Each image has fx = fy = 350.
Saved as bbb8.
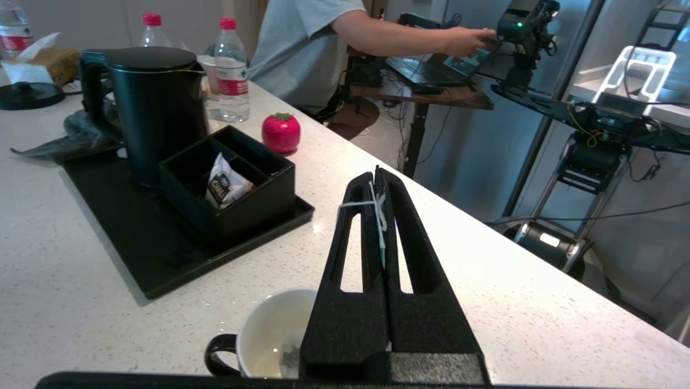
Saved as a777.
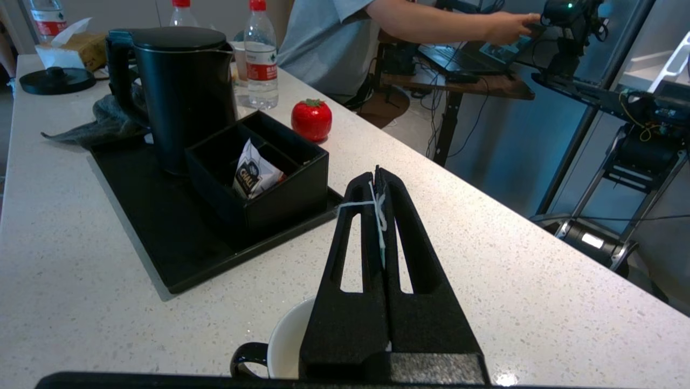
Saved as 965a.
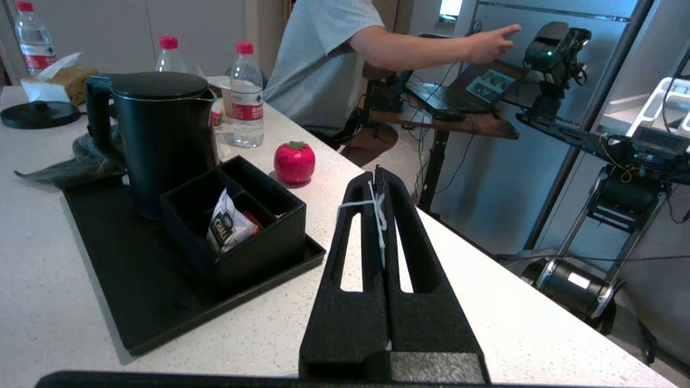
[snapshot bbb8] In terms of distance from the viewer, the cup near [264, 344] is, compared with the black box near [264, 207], closer.
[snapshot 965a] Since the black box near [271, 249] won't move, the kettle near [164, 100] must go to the right in the image to meet it.
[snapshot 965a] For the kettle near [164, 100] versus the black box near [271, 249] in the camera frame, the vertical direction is up.
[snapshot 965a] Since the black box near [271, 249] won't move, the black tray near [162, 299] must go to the right in the image to meet it.
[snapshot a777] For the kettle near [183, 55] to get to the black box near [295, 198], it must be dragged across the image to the right.
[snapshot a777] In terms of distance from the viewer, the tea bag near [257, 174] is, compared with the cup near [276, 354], farther.
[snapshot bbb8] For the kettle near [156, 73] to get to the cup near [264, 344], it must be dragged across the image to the right.
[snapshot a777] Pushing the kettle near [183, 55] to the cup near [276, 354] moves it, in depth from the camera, closer
